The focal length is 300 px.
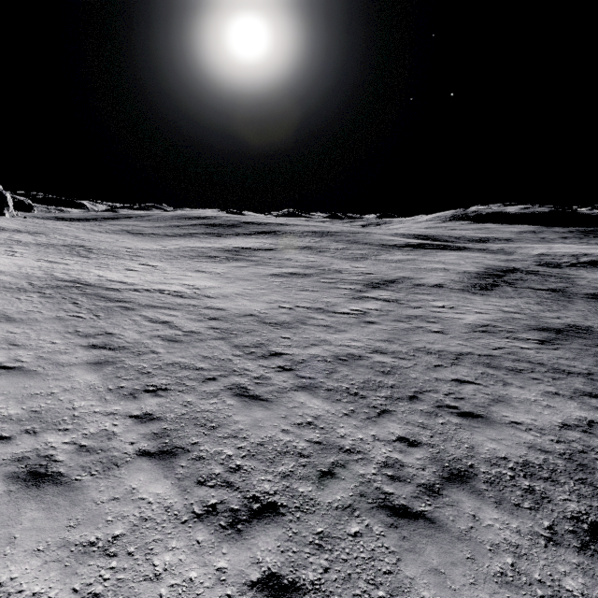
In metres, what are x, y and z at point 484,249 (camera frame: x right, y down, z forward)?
(30.92, -8.18, 49.84)

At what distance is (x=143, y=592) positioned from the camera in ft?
11.9

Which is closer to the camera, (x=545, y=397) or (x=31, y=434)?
(x=31, y=434)

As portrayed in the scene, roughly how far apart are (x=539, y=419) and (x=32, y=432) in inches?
471

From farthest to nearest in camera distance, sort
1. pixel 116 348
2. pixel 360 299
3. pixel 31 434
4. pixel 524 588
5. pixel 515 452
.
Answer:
pixel 360 299, pixel 116 348, pixel 515 452, pixel 31 434, pixel 524 588

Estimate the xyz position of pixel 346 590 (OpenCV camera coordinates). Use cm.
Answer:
(63, 389, 400)

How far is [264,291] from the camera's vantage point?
19.6 m

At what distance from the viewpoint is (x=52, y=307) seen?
11.8 metres

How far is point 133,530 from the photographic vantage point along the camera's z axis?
4.28 meters

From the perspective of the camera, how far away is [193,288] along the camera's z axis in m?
18.3

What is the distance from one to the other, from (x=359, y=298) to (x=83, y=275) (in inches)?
675

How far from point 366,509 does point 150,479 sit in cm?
374

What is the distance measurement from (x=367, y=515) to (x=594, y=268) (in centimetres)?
4797

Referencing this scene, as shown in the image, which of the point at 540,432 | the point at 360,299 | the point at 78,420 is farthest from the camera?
the point at 360,299

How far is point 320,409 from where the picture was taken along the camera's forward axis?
7715 mm

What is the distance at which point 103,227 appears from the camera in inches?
2202

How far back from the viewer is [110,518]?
14.4 feet

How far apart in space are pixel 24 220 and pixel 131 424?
2532 inches

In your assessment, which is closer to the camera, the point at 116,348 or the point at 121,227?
the point at 116,348

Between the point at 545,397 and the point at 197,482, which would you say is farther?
the point at 545,397

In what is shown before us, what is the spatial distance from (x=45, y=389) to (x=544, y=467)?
11.3 metres

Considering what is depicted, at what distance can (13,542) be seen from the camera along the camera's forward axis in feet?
12.6

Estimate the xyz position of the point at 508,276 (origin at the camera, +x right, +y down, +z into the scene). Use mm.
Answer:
(20247, -2210, 28859)
